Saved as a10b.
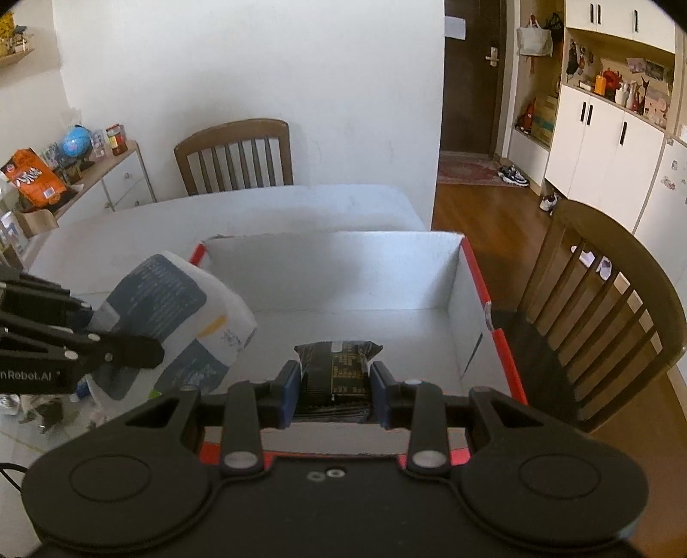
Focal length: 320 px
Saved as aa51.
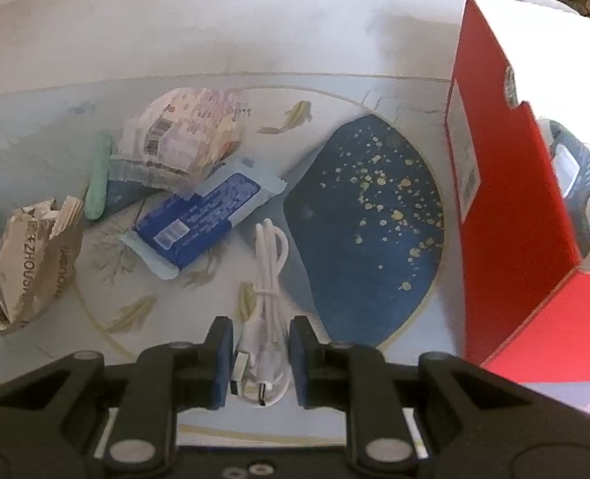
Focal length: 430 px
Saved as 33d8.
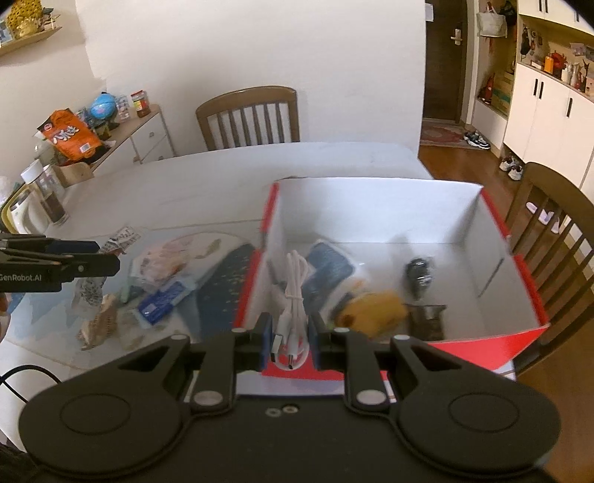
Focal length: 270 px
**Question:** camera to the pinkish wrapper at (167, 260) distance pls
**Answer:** 37.2 centimeters.

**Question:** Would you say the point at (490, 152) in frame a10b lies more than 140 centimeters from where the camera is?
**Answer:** Yep.

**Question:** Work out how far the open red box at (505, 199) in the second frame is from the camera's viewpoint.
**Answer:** 18.2 centimeters.

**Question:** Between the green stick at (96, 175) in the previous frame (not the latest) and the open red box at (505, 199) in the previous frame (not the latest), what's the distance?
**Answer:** 26.6 centimeters.

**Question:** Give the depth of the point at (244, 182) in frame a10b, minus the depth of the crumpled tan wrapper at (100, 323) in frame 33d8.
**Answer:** 93.3 centimeters.

